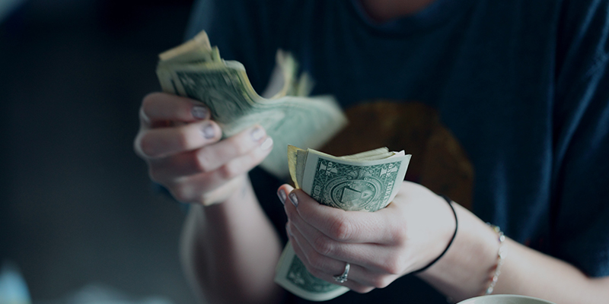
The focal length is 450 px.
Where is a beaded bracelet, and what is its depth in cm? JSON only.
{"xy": [498, 259], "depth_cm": 29.8}
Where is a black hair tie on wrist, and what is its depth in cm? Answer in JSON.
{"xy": [449, 242], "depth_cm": 28.4}
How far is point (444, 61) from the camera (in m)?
0.425
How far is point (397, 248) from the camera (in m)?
0.254
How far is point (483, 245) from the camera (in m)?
0.293
